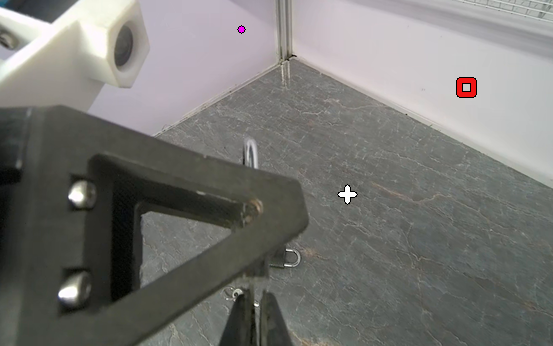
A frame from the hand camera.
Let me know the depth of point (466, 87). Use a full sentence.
The depth at point (466, 87) is 21.4 inches.
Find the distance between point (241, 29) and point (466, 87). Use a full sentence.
The vector from point (241, 29) to point (466, 87) has a length of 20.0 inches.
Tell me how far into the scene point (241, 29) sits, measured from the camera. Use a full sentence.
Point (241, 29) is at a depth of 27.7 inches.
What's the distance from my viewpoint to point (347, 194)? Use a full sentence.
The distance between the lens and point (347, 194) is 20.0 inches.
